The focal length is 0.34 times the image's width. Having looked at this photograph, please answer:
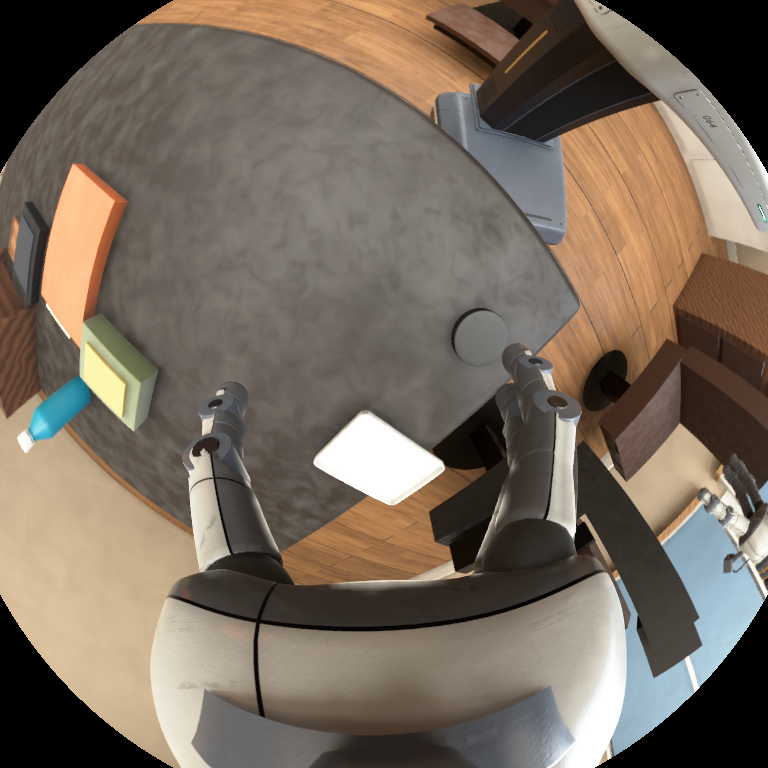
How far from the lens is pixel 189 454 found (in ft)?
0.23

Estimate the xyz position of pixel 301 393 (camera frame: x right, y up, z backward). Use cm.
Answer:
(-10.3, -1.2, -32.0)

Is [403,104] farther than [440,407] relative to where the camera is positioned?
No

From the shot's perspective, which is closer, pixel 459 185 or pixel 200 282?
pixel 459 185

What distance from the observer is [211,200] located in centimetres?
20.0

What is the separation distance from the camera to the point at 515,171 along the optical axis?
0.57m

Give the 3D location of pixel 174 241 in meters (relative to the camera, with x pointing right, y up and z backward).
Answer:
(-0.253, 0.172, -0.214)

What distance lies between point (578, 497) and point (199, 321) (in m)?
0.89

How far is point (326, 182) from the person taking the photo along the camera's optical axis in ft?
0.68

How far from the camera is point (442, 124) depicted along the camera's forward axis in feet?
1.78

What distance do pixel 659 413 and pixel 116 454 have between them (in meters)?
2.02

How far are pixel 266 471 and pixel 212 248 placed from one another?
0.34m

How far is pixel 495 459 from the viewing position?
108.4 centimetres

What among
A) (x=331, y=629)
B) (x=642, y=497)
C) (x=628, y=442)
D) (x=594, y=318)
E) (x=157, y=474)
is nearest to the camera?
(x=331, y=629)

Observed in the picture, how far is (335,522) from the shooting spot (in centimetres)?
172.0

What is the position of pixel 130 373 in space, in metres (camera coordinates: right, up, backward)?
(-0.348, 0.014, -0.243)

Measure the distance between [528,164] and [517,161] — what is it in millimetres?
43

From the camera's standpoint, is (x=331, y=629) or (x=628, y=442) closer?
(x=331, y=629)

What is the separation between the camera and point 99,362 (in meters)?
0.22

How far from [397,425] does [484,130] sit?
2.948 feet

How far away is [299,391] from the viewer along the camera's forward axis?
1.044 feet

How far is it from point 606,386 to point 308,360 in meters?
1.67

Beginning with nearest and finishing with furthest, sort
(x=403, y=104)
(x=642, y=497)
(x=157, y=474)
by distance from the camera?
(x=403, y=104) → (x=157, y=474) → (x=642, y=497)
